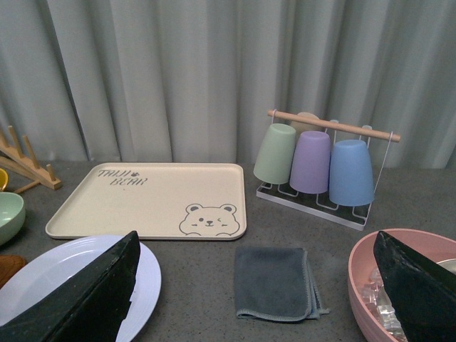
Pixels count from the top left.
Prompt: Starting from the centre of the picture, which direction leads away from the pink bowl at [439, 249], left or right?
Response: left

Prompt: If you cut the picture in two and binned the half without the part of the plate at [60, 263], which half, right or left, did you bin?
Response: right

